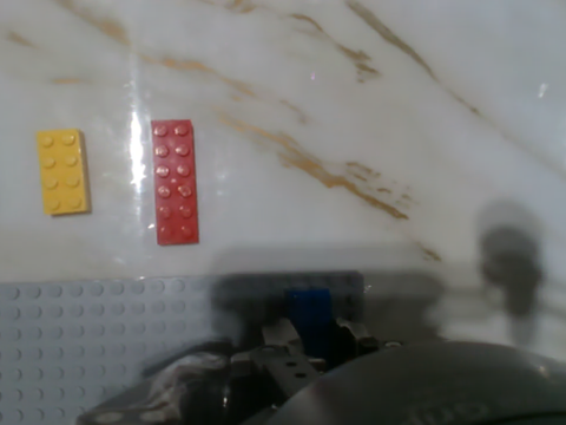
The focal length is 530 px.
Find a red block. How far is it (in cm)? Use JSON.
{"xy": [172, 143], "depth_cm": 21.0}
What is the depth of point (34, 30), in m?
0.213
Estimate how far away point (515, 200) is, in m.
0.222
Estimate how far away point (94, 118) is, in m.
0.214
